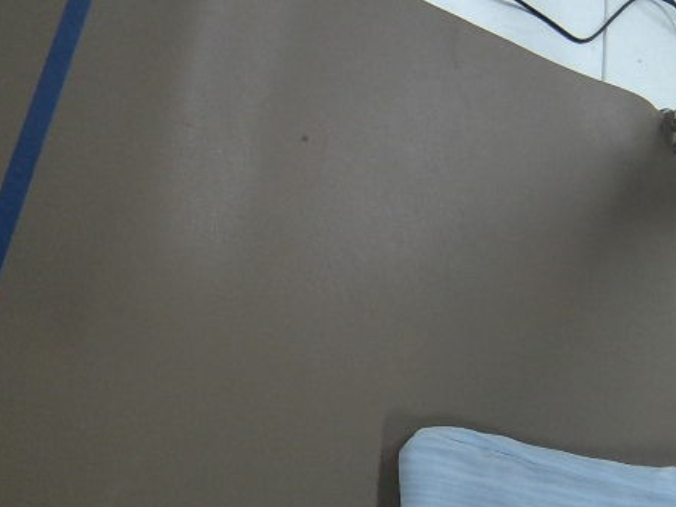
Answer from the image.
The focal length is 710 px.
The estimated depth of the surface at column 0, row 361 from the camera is 10.9 inches.
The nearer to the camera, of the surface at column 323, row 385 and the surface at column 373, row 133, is the surface at column 323, row 385.
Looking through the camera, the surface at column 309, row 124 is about 14.6 inches away.
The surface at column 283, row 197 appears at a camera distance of 13.8 inches.
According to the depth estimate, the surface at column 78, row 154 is 12.4 inches from the camera.
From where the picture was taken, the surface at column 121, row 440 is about 11.2 inches away.
